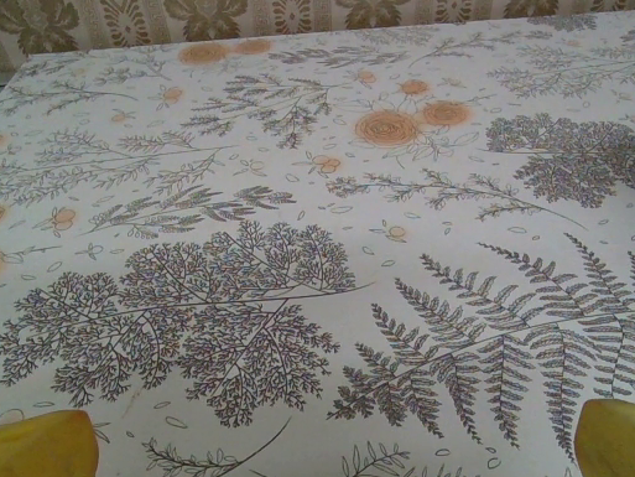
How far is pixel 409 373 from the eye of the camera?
184 mm

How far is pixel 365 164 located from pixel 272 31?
21.5 cm

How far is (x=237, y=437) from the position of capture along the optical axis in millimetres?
169

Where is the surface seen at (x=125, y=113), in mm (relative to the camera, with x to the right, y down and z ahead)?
(-132, -86, 335)

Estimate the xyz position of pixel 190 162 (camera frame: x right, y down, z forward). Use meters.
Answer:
(-0.076, -0.045, 0.289)

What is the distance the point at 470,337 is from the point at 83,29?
16.09 inches

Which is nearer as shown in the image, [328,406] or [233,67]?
[328,406]

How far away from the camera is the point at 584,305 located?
0.662 feet

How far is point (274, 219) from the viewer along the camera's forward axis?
0.25 metres

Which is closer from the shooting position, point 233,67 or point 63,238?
point 63,238

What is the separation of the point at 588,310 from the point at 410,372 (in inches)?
3.28

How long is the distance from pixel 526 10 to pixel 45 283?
1.436ft

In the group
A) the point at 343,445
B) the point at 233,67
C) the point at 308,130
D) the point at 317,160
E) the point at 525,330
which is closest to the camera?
the point at 343,445

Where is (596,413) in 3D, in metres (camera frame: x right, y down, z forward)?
(0.051, 0.032, 0.085)

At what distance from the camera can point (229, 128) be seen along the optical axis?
314 mm

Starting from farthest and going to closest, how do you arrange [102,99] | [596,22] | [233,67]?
1. [596,22]
2. [233,67]
3. [102,99]

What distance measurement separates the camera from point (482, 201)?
0.828 ft

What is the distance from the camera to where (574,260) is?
220 millimetres

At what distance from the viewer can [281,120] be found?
1.041 feet

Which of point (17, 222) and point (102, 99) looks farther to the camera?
point (102, 99)

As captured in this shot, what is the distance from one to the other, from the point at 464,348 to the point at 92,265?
0.578 feet

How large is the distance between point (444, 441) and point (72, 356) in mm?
151

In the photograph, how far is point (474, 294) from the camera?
0.21 metres
